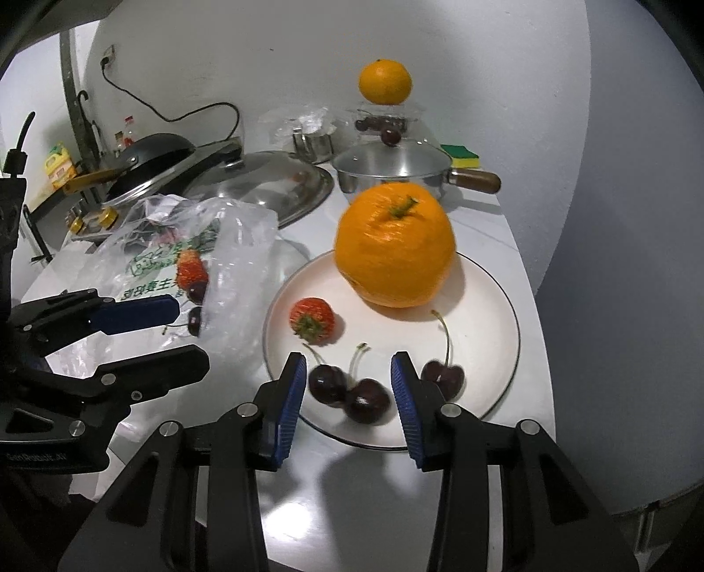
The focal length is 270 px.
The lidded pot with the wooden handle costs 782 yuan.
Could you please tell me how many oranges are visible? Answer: Two oranges
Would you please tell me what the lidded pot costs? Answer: The lidded pot costs 782 yuan.
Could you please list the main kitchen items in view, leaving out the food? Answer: Plate, lidded pot, black pan, large lid, plastic bag
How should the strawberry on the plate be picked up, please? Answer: Grip it gently, as it is soft and bruises easily.
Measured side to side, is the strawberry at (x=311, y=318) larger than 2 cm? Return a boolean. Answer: true
